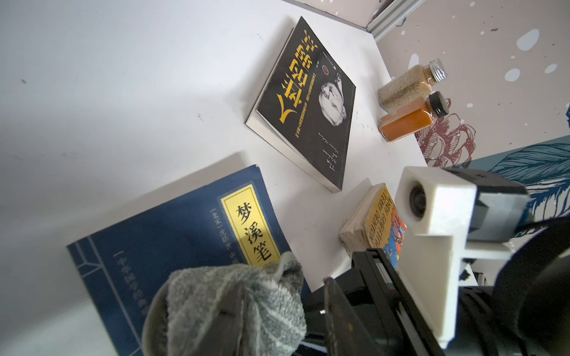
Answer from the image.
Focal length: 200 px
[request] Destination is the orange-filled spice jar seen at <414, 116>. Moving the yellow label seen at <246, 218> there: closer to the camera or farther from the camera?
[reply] Farther.
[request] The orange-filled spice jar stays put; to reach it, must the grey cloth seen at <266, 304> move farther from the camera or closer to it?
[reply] Farther.
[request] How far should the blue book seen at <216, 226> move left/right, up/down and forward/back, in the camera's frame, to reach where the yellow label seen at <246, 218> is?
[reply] Right 2.0 centimeters, up 0.3 centimeters and forward 1.5 centimeters.
